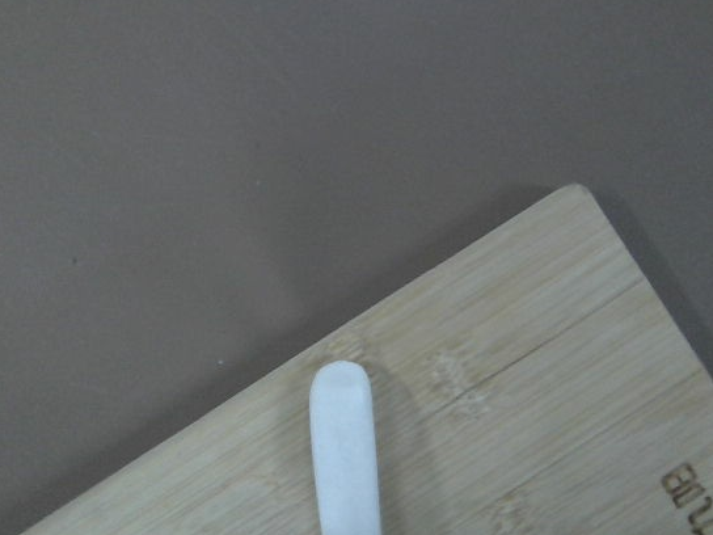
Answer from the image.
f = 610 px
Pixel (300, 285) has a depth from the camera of 19cm.
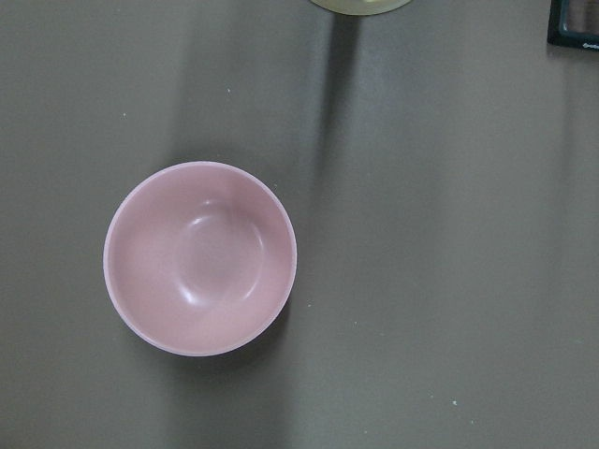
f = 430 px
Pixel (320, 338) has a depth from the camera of 35cm.
